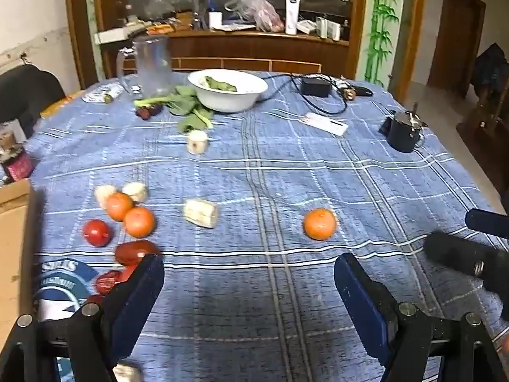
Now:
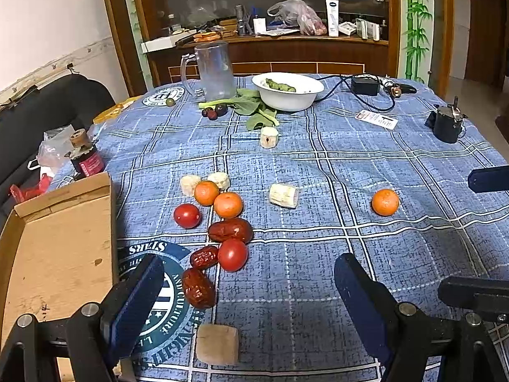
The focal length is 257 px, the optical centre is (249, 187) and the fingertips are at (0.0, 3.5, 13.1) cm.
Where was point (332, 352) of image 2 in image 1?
out of view
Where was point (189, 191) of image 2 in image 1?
[103, 203]
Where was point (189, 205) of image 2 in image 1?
[98, 220]
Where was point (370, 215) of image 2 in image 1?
[302, 238]
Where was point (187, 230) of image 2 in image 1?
[97, 248]
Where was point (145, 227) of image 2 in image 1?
[59, 242]
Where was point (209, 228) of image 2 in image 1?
[117, 248]
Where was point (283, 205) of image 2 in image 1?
[199, 224]
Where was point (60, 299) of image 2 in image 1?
out of view
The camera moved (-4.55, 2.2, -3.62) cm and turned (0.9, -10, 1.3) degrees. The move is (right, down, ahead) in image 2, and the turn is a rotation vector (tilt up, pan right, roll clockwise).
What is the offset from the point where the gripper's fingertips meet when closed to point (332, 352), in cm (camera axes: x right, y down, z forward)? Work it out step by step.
Match in image 1: out of view, so can't triangulate
Depth by eye: about 17.1 cm
Right of the camera: about 6.9 cm
Down from the camera: about 13.5 cm
Offset = (right, down, depth) - fingertips = (6.9, 13.5, 17.1) - (0.0, 3.5, 13.1) = (6.9, 10.0, 4.0) cm
Would the fingertips close on that exact spot? no
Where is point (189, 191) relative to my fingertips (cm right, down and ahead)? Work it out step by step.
Match in image 1: (103, 203)
Lens distortion: too large to triangulate
Depth by eye: about 33.9 cm
Right of the camera = (x - centre x) * depth / focal length = (189 - 249) * 33.9 / 257 = -7.9 cm
Down from the camera = (y - centre y) * depth / focal length = (191 - 187) * 33.9 / 257 = 0.5 cm
Offset = (right, down, depth) - fingertips = (-7.9, 0.5, 33.9) - (0.0, 3.5, 13.1) = (-7.9, -3.0, 20.8) cm
Would the fingertips close on that exact spot? no
